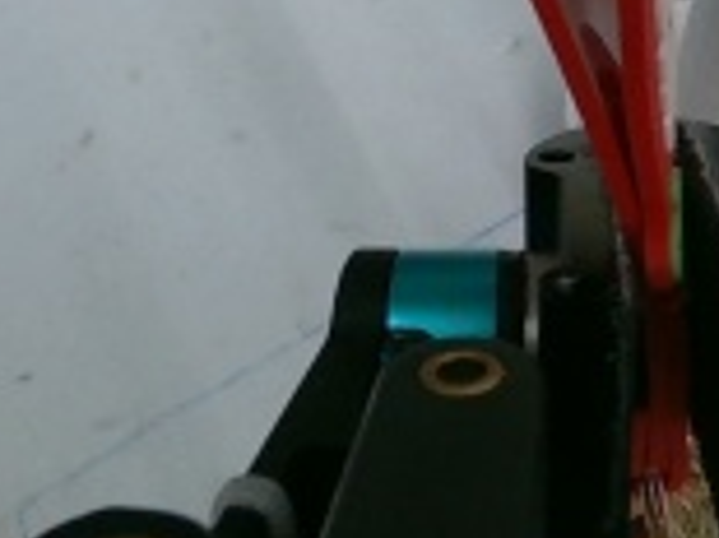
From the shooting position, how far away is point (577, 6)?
0.083 metres

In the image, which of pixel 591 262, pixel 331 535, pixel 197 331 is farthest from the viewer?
pixel 197 331

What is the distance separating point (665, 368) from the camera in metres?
0.095

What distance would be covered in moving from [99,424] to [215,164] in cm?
5.4

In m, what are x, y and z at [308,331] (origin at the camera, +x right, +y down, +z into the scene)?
(-0.009, 0.012, 0.199)

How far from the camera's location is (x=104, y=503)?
0.195 meters

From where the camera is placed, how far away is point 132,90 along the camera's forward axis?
0.222 meters

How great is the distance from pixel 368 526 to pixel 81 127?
6.99 inches

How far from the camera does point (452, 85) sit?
0.690ft

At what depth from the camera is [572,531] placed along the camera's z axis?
0.271 feet

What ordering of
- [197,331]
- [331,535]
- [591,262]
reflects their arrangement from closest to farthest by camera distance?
[331,535] < [591,262] < [197,331]

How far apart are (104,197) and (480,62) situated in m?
0.081

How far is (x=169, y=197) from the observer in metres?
0.213

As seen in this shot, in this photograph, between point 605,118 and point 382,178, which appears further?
point 382,178

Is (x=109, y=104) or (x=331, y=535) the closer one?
(x=331, y=535)

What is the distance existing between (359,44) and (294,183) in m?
0.034

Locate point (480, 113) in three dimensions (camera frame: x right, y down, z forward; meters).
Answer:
(0.025, -0.032, 0.207)

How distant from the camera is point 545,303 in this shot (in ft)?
0.262

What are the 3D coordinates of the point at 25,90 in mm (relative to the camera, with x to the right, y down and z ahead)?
(-69, -38, 225)

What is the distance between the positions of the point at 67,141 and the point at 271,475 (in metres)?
0.159

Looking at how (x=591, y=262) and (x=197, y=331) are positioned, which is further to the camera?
(x=197, y=331)

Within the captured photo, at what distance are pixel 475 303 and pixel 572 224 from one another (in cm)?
1.3

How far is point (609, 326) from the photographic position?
0.258ft
